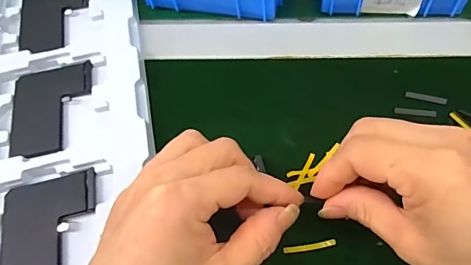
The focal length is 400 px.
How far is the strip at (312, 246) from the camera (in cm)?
25.3
